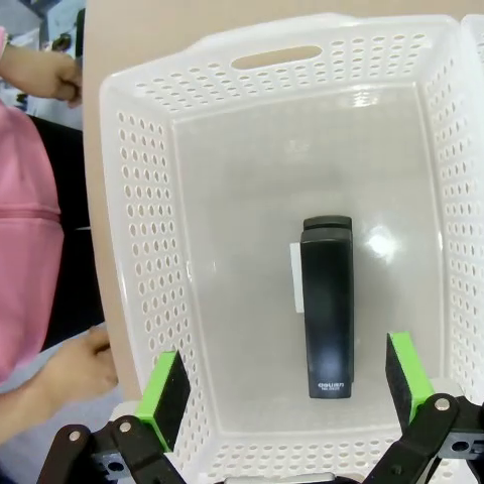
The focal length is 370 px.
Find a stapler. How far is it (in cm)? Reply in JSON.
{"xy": [326, 309], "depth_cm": 20.3}
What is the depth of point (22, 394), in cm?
31.8
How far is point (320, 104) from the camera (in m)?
0.241
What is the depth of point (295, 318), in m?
0.259
